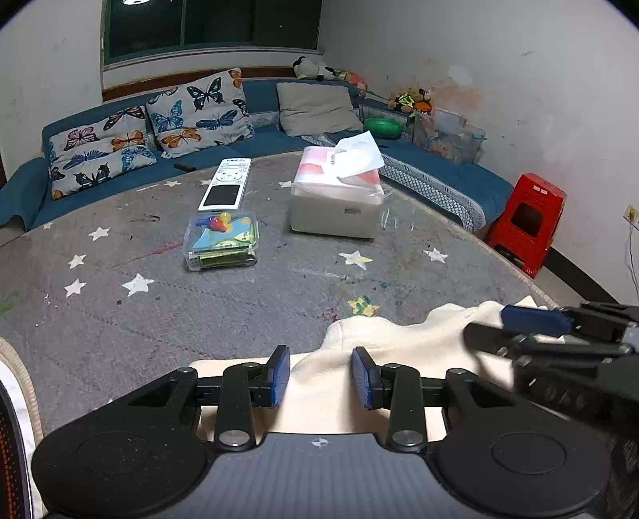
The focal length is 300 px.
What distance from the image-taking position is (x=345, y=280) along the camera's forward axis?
0.804 feet

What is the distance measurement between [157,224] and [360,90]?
2369 millimetres

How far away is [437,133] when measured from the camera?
1589 mm

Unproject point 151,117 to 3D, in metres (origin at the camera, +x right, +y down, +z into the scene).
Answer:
(-0.957, -0.918, 1.279)

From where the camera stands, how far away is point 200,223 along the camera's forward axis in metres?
0.26

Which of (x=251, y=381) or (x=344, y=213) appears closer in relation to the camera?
(x=251, y=381)

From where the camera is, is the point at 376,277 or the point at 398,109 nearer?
the point at 376,277

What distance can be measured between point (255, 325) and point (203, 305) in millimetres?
45

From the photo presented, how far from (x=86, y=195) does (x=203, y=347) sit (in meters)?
1.35

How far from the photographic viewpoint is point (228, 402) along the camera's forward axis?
0.07 m

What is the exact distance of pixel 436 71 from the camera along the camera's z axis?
1607mm

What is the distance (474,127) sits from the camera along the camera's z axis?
5.172ft

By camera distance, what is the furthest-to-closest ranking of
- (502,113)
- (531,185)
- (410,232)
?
1. (502,113)
2. (531,185)
3. (410,232)

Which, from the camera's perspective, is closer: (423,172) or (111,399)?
(111,399)

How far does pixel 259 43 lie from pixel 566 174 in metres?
2.67

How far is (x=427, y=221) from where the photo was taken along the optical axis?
0.34 m

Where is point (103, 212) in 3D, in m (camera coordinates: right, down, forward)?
(-0.280, -0.087, 0.298)

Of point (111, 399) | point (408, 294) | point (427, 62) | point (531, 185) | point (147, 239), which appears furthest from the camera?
point (427, 62)

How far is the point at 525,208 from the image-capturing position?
126.5cm

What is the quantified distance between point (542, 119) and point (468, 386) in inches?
76.76

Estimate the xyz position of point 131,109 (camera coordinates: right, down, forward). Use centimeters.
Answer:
(-106.0, -95.0, 119.5)

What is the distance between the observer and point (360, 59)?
205.7 cm

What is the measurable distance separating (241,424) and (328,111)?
2.18m
